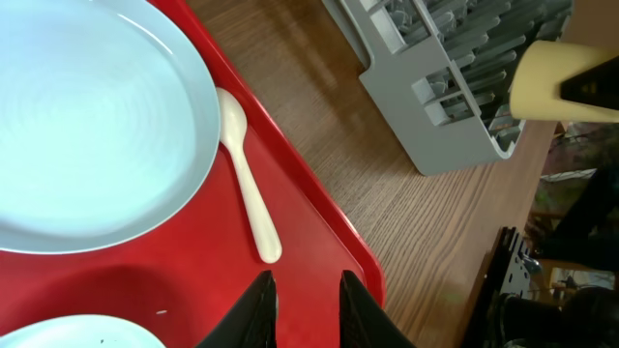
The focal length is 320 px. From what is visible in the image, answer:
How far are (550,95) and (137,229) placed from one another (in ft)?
1.166

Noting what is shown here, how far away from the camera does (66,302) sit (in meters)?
0.197

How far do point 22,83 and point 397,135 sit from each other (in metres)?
0.351

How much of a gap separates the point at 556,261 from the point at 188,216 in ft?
4.931

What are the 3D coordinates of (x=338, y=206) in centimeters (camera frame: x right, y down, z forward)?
(3.0, 3.3, 33.1)

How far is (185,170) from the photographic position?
0.239 meters

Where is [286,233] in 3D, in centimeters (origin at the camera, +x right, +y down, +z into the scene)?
(-2.2, 5.4, 29.0)

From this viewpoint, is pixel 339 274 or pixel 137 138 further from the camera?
pixel 339 274

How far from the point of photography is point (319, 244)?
309 mm

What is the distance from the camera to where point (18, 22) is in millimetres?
199

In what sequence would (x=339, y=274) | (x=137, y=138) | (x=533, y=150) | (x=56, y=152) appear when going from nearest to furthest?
(x=56, y=152), (x=137, y=138), (x=339, y=274), (x=533, y=150)

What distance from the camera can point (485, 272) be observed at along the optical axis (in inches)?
18.51

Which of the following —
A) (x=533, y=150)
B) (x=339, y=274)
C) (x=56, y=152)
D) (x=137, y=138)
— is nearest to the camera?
(x=56, y=152)

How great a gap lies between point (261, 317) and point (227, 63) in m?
0.235

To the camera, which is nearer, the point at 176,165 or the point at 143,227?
the point at 143,227

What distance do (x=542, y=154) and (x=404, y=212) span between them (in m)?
0.465

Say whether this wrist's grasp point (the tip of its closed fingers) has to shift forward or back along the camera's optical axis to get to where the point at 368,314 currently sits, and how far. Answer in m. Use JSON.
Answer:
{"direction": "back", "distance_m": 0.029}

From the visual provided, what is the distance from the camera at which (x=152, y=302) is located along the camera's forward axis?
0.224 metres

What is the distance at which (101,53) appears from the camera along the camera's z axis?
0.729ft

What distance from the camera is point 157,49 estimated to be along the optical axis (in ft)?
0.789

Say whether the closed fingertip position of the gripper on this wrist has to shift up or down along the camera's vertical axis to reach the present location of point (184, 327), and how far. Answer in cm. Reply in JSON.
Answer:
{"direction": "down", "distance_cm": 8.0}

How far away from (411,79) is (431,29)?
0.056 meters

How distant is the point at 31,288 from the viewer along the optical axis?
189 millimetres

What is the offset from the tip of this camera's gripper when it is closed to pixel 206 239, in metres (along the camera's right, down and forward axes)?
(-0.082, 0.017, 0.155)

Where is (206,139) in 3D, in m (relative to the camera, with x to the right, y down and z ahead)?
(-0.081, -0.028, 0.244)

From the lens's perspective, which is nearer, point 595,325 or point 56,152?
point 56,152

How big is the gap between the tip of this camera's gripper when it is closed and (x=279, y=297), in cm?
20.0
